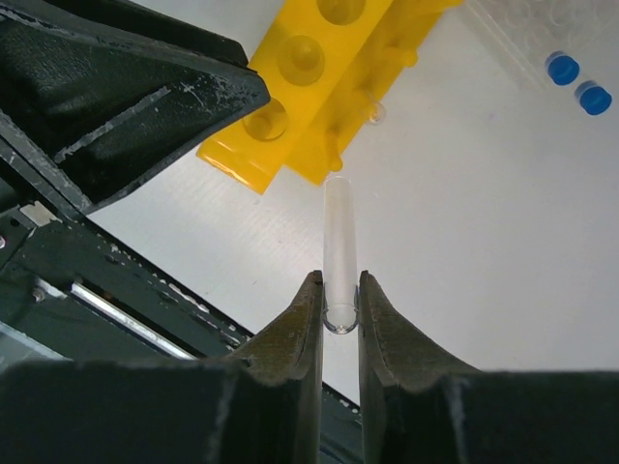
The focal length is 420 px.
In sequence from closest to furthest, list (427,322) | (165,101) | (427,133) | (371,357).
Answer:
1. (371,357)
2. (165,101)
3. (427,133)
4. (427,322)

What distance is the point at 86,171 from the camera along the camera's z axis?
0.155 m

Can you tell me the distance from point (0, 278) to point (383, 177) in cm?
30.4

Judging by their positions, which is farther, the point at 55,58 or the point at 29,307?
the point at 29,307

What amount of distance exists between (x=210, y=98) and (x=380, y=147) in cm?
16.3

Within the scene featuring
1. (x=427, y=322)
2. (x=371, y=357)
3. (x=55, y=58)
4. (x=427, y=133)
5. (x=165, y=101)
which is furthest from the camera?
(x=427, y=322)

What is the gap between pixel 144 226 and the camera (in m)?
0.326

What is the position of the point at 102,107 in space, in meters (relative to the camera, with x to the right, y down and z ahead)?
(-0.071, -0.043, 0.150)

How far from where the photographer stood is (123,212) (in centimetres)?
32.1

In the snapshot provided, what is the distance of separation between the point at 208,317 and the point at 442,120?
0.800ft

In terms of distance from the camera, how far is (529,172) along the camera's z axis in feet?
0.995

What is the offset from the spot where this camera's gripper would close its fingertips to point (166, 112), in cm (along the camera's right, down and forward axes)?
(-6.4, -6.1, 1.0)

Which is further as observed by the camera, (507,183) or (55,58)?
(507,183)

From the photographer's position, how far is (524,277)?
342mm

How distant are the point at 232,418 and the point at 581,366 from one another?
0.456 metres

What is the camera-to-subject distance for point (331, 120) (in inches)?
11.11

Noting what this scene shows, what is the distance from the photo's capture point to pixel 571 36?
10.32 inches

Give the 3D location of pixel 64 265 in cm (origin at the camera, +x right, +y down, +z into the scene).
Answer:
(-18.8, 2.6, 33.7)

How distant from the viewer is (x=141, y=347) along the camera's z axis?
1.206ft

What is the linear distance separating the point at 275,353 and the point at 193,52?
118 millimetres

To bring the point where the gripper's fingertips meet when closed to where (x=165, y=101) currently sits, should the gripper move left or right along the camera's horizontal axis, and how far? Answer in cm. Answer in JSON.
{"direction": "left", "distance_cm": 6.4}

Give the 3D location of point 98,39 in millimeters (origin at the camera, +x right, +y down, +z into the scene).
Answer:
(-64, -59, 132)

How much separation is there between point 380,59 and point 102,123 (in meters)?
0.180

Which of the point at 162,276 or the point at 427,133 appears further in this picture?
the point at 162,276

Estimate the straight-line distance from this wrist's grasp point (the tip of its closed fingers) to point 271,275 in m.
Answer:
0.199

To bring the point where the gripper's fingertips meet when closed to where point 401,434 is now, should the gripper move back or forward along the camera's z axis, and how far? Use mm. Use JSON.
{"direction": "back", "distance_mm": 96}

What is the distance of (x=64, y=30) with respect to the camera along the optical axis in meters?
0.126
